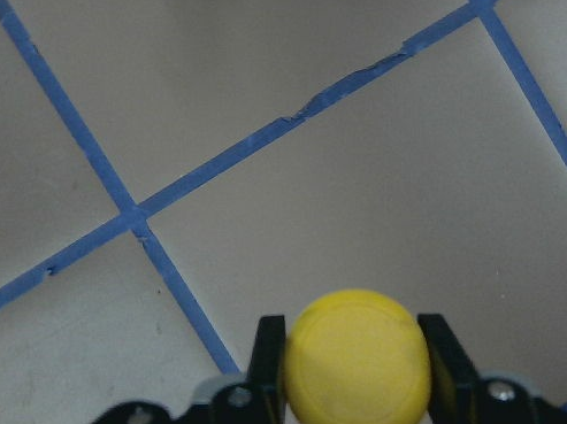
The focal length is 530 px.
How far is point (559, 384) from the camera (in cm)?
32.4
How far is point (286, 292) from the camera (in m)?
0.318
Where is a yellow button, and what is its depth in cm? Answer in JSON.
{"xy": [357, 361], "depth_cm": 13.5}
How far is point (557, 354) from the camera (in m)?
0.324
